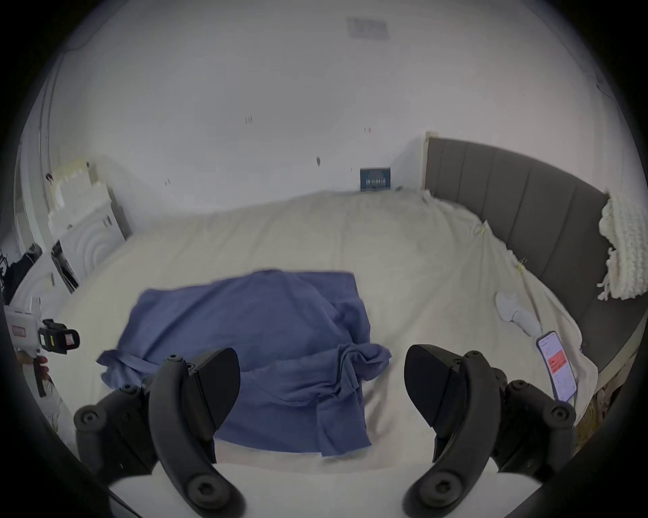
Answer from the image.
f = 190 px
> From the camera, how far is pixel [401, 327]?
Looks like 30 centimetres.
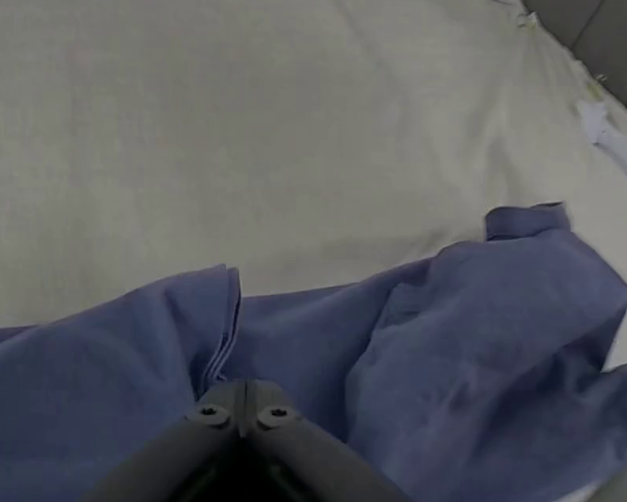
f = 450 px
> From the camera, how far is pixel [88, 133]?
Looks like 23 centimetres.
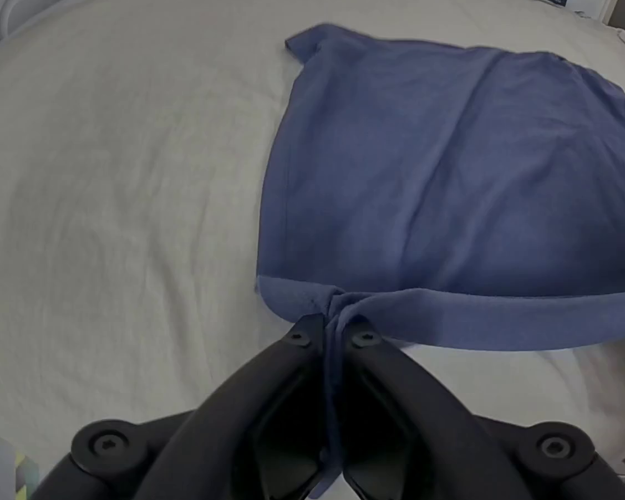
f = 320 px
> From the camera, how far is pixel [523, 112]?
Looks like 29 centimetres.
